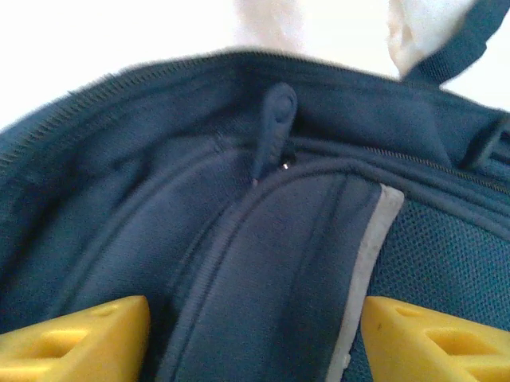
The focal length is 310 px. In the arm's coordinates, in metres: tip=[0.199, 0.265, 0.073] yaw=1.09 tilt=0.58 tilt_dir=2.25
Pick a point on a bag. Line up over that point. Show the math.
Bag: pixel (241, 230)
Going straight down, the gripper lands at: (255, 310)
Gap right in the image ≈ -0.004 m
Gap up in the image ≈ 0.024 m
Image right, in the arm's axes = (cos(yaw), sin(yaw)) = (cos(1.09), sin(1.09)) = (0.462, 0.887)
Image up, in the arm's axes = (-sin(yaw), cos(yaw)) = (-0.887, 0.462)
Move = gap right * image right + gap up * image up = -0.004 * (0.462, 0.887) + 0.024 * (-0.887, 0.462) = (-0.023, 0.008) m
New position = tip + move = (0.199, 0.265) + (-0.023, 0.008) = (0.176, 0.273) m
Distance to move = sqrt((-0.023)^2 + 0.008^2) = 0.024 m
Lined up to begin with (within 0.02 m)? 0.024 >= 0.02, so no
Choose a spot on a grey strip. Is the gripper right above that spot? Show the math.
Grey strip: pixel (390, 202)
Going straight down, the gripper lands at: (255, 310)
Gap right in the image ≈ 0.049 m
Gap up in the image ≈ 0.033 m
Image right, in the arm's axes = (cos(yaw), sin(yaw)) = (cos(1.09), sin(1.09)) = (0.462, 0.887)
Image up, in the arm's axes = (-sin(yaw), cos(yaw)) = (-0.887, 0.462)
Move = gap right * image right + gap up * image up = 0.049 * (0.462, 0.887) + 0.033 * (-0.887, 0.462) = (-0.007, 0.059) m
New position = tip + move = (0.199, 0.265) + (-0.007, 0.059) = (0.192, 0.324) m
Distance to move = sqrt((-0.007)^2 + 0.059^2) = 0.059 m
Lined up (within 0.02 m)? 0.059 >= 0.02, so no
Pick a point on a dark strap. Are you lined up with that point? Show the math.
Dark strap: pixel (466, 47)
Going straight down, the gripper lands at: (255, 310)
Gap right in the image ≈ 0.143 m
Gap up in the image ≈ 0.129 m
Image right, in the arm's axes = (cos(yaw), sin(yaw)) = (cos(1.09), sin(1.09)) = (0.462, 0.887)
Image up, in the arm's axes = (-sin(yaw), cos(yaw)) = (-0.887, 0.462)
Move = gap right * image right + gap up * image up = 0.143 * (0.462, 0.887) + 0.129 * (-0.887, 0.462) = (-0.048, 0.186) m
New position = tip + move = (0.199, 0.265) + (-0.048, 0.186) = (0.151, 0.451) m
Distance to move = sqrt((-0.048)^2 + 0.186^2) = 0.192 m
Lined up (within 0.02 m)? 0.192 >= 0.02, so no
